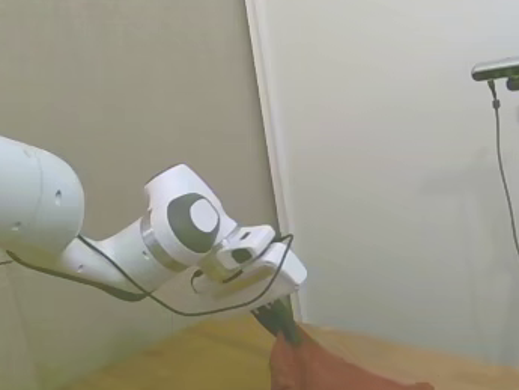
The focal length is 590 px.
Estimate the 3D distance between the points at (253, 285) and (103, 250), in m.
0.232
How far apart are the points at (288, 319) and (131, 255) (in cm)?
28.6
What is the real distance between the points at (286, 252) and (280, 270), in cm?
3.4
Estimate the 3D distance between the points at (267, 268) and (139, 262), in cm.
19.1
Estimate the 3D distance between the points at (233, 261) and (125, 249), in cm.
15.9
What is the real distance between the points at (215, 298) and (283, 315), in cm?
11.6
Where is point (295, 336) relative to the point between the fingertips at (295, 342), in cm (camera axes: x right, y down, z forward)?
0.0, -1.1, -0.8
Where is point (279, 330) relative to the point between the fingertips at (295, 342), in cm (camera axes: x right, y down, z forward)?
-2.7, -2.3, -1.8
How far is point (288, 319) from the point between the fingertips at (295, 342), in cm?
4.4
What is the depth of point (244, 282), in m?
0.936
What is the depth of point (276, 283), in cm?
90.8
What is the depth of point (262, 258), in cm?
88.0
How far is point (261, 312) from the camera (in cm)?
96.5
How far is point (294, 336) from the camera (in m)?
0.979
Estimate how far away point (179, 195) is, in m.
0.841
